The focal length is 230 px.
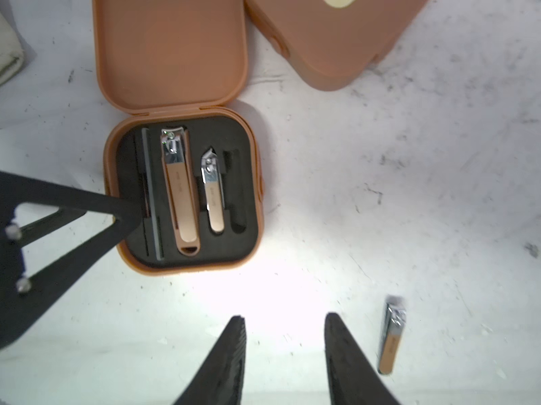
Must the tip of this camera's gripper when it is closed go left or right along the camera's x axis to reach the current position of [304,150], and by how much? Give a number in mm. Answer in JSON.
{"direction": "right", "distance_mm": 21}

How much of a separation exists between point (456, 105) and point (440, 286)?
132 mm

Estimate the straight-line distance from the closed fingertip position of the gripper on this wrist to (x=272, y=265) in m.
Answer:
0.087

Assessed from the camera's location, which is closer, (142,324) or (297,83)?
(297,83)

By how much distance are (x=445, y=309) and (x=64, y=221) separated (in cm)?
30.0

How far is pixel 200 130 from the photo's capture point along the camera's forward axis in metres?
0.167

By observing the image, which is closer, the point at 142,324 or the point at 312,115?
the point at 312,115

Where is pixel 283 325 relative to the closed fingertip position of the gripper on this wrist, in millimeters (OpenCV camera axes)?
(5, 44, 90)

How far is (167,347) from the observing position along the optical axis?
0.194m

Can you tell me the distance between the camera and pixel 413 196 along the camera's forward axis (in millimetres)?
172

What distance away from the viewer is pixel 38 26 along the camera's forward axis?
0.183 metres

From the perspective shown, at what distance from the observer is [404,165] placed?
17.1cm

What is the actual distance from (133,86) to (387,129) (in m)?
0.192

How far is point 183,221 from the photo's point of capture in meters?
0.169

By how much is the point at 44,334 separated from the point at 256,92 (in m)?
0.254

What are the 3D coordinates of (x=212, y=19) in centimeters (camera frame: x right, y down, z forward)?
(-4.2, -12.7, 16.9)

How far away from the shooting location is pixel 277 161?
0.177 m

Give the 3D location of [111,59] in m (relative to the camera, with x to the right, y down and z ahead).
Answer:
(-0.118, -0.100, 0.174)

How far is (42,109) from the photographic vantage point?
0.615ft

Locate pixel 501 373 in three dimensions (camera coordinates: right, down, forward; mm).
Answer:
(189, 130, 177)

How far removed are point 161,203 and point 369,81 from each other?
0.176 m

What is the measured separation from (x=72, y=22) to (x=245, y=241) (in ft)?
0.673

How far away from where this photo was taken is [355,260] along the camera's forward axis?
0.178m

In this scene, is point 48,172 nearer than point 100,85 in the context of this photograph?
No

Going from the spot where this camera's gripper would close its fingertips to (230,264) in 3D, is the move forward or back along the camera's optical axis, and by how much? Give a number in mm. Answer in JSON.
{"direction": "forward", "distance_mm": 72}
